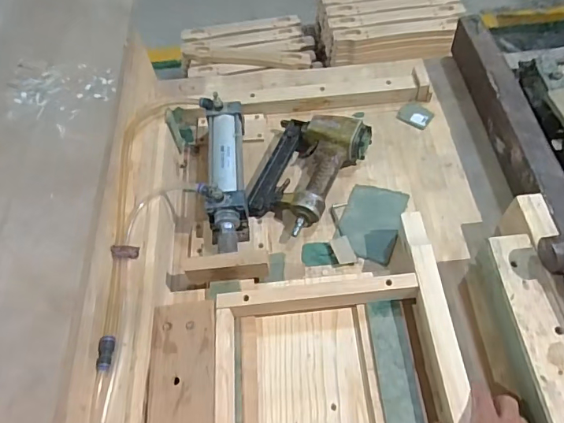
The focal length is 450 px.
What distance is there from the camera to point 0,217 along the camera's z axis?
1.918 feet

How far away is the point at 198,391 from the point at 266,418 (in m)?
0.098

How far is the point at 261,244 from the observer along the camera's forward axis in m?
0.714

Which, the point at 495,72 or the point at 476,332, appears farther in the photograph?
the point at 495,72

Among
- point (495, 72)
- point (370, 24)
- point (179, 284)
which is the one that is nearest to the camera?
point (179, 284)

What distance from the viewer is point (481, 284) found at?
651 millimetres

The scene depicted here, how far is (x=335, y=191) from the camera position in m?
0.768

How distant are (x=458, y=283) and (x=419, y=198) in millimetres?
158

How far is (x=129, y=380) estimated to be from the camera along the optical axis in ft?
1.769

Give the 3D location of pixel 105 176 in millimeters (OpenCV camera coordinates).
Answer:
(-244, -48, 630)

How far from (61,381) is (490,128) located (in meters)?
0.753

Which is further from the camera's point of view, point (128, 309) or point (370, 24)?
point (370, 24)

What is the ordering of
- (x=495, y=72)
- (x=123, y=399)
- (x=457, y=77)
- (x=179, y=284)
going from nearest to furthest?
(x=123, y=399), (x=179, y=284), (x=495, y=72), (x=457, y=77)

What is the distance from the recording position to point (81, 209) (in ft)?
1.909

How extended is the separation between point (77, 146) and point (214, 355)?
0.347 metres

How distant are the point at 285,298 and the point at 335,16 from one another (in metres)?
1.371

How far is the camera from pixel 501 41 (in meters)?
2.192

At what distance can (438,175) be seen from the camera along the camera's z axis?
30.46 inches

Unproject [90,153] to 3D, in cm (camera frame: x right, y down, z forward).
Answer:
(-26.4, -7.9, 62.8)

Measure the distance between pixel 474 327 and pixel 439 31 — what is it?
1.251m

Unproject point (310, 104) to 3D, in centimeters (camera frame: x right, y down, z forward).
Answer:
(5.5, -20.3, 84.7)

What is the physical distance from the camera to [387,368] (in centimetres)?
57.9
